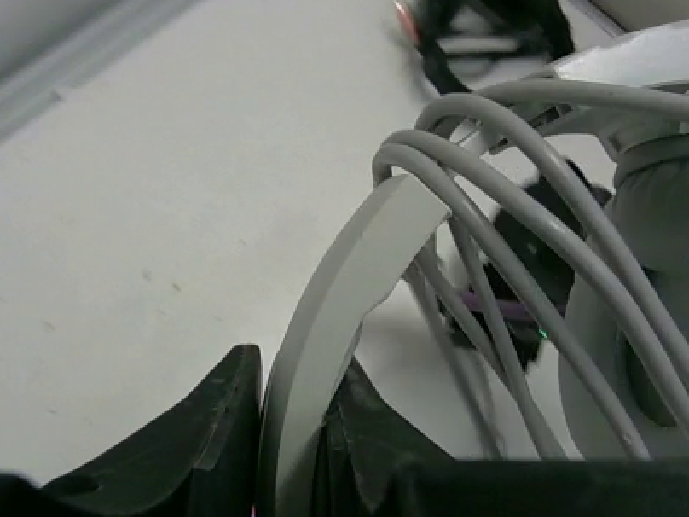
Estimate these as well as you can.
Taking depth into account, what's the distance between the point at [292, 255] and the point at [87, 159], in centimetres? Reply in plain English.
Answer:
The actual distance between the point at [292, 255] and the point at [87, 159] is close to 20.3 cm.
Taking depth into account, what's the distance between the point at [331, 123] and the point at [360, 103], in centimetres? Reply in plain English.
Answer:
The actual distance between the point at [331, 123] and the point at [360, 103] is close to 3.8 cm.
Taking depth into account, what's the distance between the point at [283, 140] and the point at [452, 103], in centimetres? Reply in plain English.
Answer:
The actual distance between the point at [283, 140] and the point at [452, 103] is close to 51.7 cm.
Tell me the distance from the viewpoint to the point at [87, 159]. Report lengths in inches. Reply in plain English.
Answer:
From the viewpoint of this photo, the point at [87, 159] is 23.2 in away.
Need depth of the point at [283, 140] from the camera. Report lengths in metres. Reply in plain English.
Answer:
The point at [283, 140] appears at a camera distance of 0.630 m.
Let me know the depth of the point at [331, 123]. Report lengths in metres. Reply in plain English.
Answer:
The point at [331, 123] lies at roughly 0.646 m from the camera.
